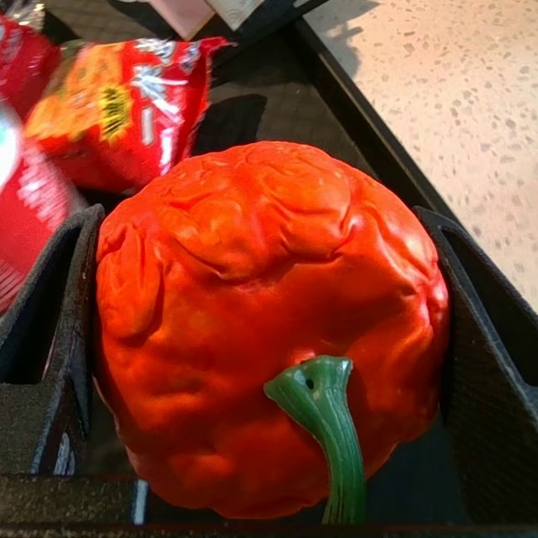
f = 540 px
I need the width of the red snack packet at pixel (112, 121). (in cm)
6.9
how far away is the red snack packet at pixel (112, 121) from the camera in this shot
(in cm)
21.4
